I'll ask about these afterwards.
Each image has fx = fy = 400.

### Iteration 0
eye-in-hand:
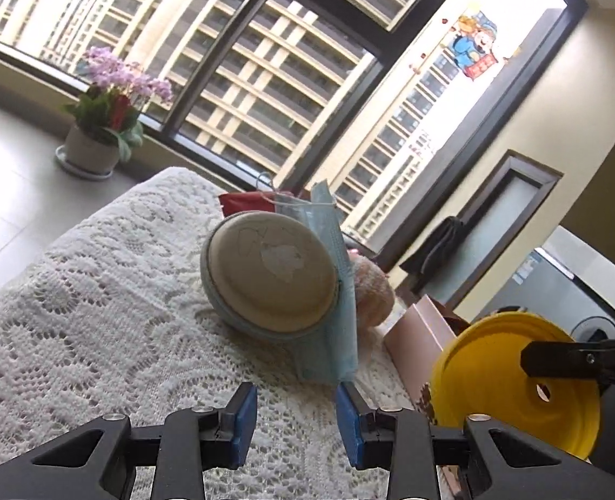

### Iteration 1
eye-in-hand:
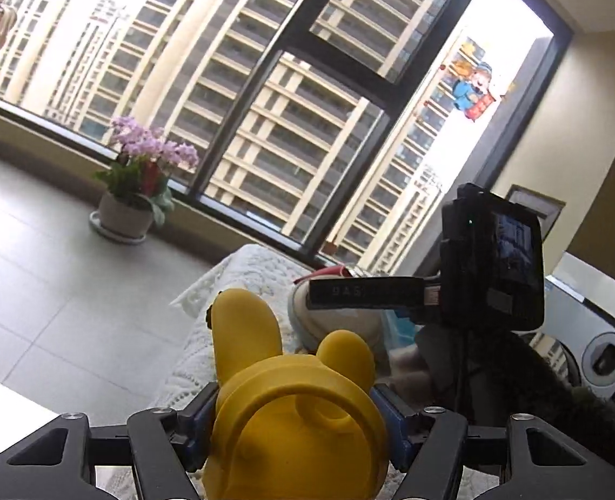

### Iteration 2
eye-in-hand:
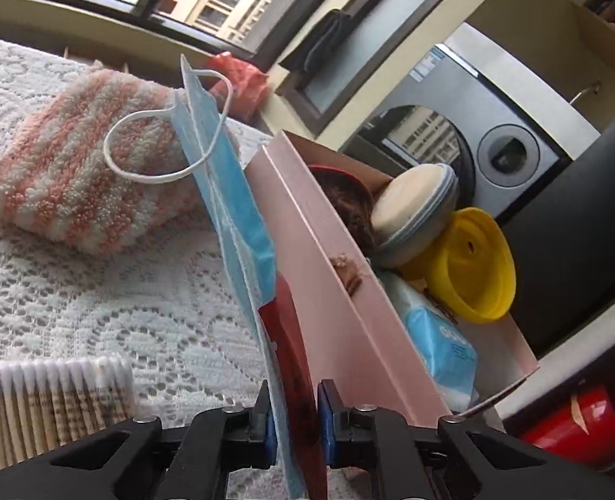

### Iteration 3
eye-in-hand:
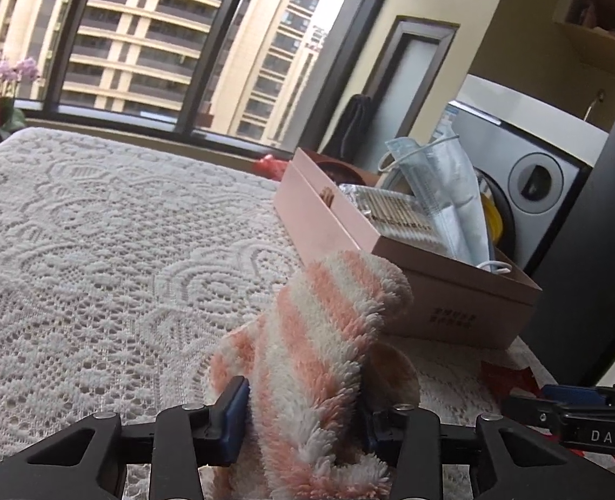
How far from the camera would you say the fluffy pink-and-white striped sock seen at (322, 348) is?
About 12.8 centimetres.
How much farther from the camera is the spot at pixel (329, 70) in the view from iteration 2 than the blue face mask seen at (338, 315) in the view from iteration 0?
132.7 centimetres.
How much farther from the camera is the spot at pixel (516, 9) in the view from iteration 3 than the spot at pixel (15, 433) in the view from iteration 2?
111.3 centimetres.
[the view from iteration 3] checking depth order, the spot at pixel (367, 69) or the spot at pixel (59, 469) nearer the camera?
The spot at pixel (59, 469).
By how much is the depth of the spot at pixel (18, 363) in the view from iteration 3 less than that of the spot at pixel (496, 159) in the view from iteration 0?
172.4 centimetres.
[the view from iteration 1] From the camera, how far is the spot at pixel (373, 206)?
About 214.0 centimetres.
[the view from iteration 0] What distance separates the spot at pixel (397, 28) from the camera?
About 168.1 centimetres.
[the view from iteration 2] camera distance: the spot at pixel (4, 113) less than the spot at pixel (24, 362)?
No.
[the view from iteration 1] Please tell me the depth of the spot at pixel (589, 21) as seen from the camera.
About 162.4 centimetres.
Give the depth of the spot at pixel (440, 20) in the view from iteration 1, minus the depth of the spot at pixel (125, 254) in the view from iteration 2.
162.1 centimetres.
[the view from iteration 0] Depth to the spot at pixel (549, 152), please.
About 154.2 centimetres.
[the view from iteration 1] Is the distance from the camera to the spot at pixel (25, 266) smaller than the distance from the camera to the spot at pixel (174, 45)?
Yes.
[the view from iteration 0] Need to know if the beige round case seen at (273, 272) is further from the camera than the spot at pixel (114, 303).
Yes.
